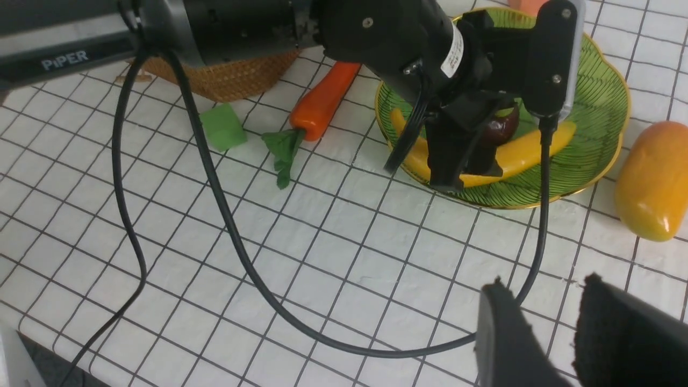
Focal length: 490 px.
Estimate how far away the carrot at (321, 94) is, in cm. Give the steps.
Real size ≈ 3.4 cm
Edge pixels: (312, 89), (338, 105)
Size in the image = sqrt((338 - 312)^2 + (105 - 89)^2) = 31 px
Depth = focal length * real size / size in the image = 490 * 3.4 / 31 = 53.7 cm
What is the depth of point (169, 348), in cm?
46.6
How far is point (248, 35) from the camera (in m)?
0.25
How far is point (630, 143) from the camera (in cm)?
50.1
